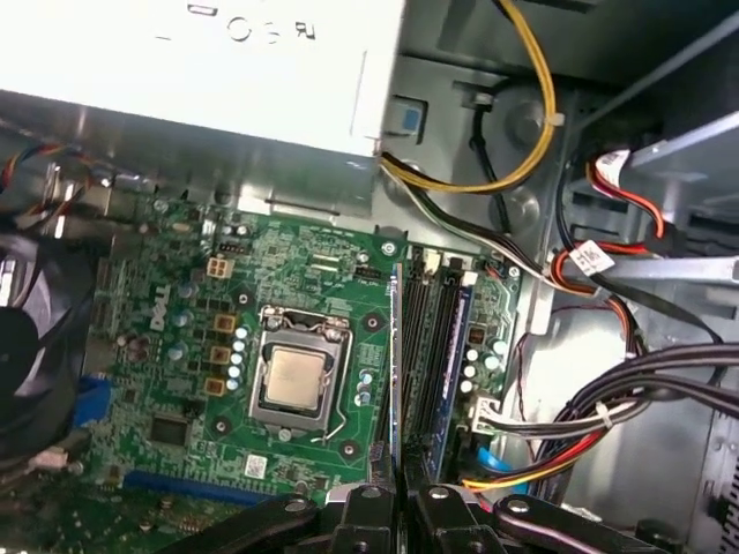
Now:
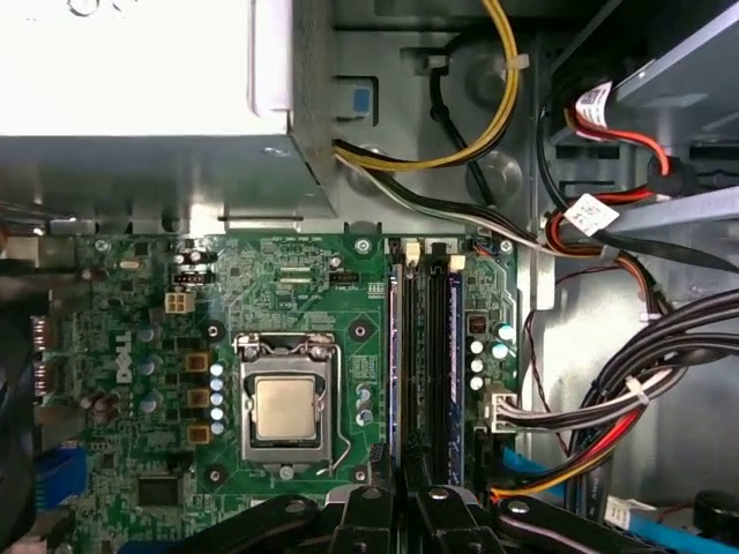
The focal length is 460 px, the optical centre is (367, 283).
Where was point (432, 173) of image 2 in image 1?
[461, 196]
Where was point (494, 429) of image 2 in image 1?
[474, 429]
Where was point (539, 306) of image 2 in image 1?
[533, 330]
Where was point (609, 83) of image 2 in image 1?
[627, 151]
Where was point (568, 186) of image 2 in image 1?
[578, 229]
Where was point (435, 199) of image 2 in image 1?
[460, 219]
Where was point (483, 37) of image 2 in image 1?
[527, 84]
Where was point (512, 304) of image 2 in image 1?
[509, 323]
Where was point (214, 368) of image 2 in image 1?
[239, 331]
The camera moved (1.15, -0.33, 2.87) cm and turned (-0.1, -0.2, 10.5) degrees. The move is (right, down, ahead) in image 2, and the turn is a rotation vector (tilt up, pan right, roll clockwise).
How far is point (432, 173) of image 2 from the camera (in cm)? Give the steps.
Match in image 1: (461, 196)
Lens distortion: small
Corrected for the turn = (461, 196) rotated by (0.1, 0.2, -10.5) degrees = (445, 179)
Shift in x = 445 − 432 = 13 px
Pixels from centre = 445 − 367 = 78 px
Depth = (focal length × move right − pixels from centre × move ahead) / shift = (460 × 1.15 − 78 × 2.87) / 13 = (529 − 223.86) / 13 = 305.14 / 13 = 23.5 cm
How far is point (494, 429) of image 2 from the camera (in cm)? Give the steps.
Match in image 1: (474, 429)
Lens distortion: small
Corrected for the turn = (474, 429) rotated by (0.1, 0.2, -10.5) degrees = (500, 406)
Shift in y = 406 − 429 = -23 px
Pixels from centre = 406 − 283 = 123 px
Depth = (focal length × move down − pixels from centre × move ahead) / shift = (460 × (-0.33) − 123 × 2.87) / (-23) = (-151.8 − 353.01) / (-23) = -504.81 / (-23) = 21.9 cm
